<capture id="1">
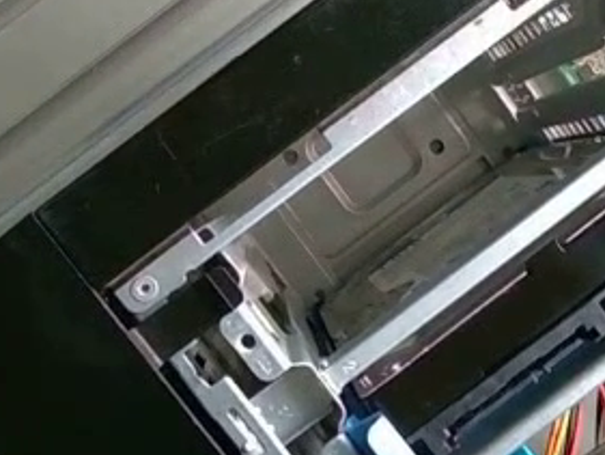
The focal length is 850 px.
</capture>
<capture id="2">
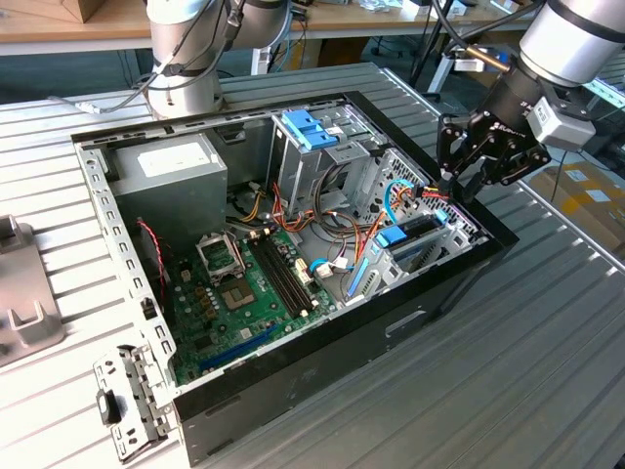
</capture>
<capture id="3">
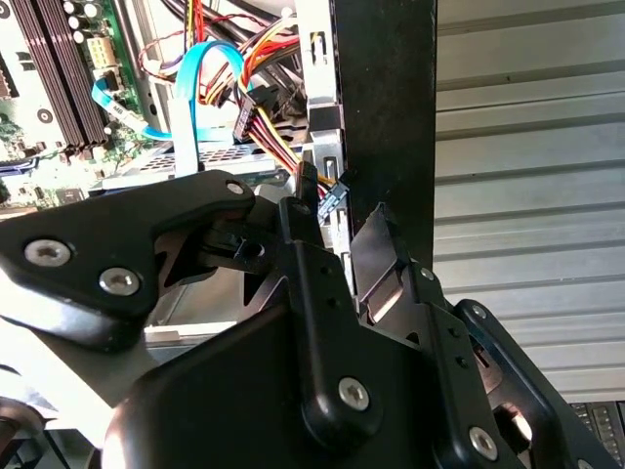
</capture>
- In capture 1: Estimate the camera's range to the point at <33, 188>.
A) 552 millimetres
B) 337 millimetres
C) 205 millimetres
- B)
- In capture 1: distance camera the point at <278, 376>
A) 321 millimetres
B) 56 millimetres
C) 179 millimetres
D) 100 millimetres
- C)
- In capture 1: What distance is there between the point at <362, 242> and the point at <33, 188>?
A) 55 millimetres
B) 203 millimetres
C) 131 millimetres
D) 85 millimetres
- C)
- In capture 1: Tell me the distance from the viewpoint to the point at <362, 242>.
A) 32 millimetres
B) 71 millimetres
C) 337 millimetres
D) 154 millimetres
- C)
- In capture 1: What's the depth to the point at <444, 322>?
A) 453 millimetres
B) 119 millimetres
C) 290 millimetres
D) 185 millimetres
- D)
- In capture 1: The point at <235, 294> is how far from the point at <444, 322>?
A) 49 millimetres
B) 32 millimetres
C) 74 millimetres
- A)
